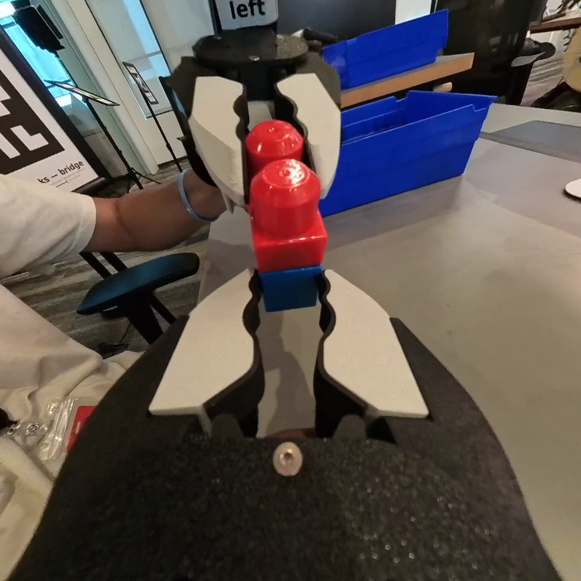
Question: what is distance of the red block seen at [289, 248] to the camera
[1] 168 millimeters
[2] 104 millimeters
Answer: 2

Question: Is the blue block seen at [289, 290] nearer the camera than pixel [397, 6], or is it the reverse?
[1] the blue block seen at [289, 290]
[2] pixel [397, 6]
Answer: 1

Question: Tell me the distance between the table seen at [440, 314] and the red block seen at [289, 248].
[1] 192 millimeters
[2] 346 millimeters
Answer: 1

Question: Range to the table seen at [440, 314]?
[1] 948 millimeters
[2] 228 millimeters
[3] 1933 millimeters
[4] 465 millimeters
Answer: 2

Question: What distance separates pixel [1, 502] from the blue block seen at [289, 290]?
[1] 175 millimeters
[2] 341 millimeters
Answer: 2

